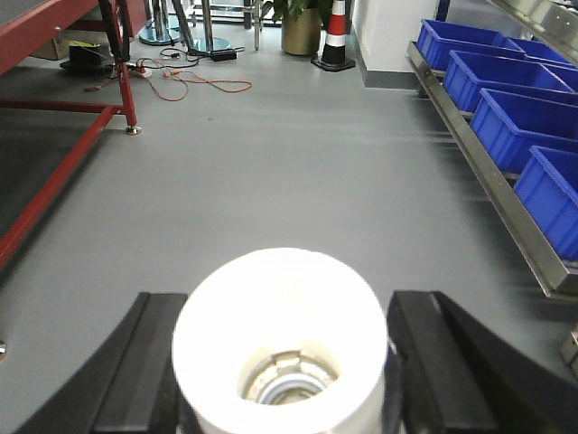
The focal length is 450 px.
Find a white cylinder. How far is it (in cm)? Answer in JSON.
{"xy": [274, 302], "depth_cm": 11.7}
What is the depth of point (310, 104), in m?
2.712
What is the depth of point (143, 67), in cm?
290.6
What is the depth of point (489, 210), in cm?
200.0
